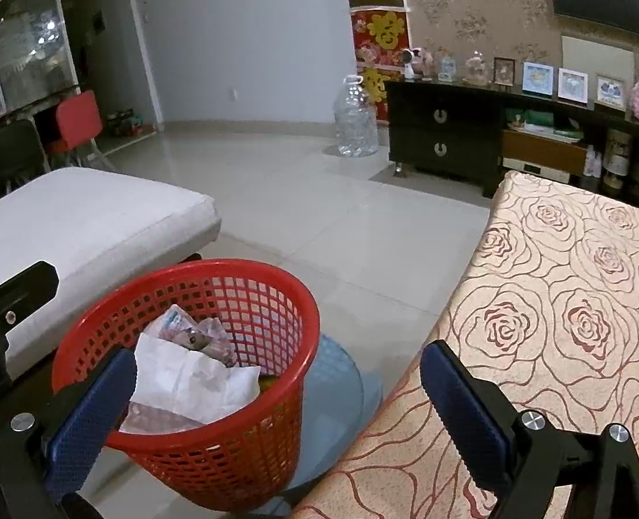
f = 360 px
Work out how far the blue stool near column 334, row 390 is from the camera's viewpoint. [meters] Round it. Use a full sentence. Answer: The distance from the camera to the blue stool near column 334, row 390 is 0.39 m.
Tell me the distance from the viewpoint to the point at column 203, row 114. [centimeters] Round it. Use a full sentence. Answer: From the lens, the point at column 203, row 114 is about 285 cm away.
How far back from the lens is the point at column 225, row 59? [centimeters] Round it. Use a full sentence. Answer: Along the camera's viewing axis, the point at column 225, row 59 is 236 cm out.
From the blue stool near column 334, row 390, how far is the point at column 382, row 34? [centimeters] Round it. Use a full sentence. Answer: Measured point to point, the blue stool near column 334, row 390 and the point at column 382, row 34 are 182 cm apart.
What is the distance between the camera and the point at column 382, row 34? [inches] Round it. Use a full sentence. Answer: The depth of the point at column 382, row 34 is 63 in.
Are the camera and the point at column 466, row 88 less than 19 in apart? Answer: No
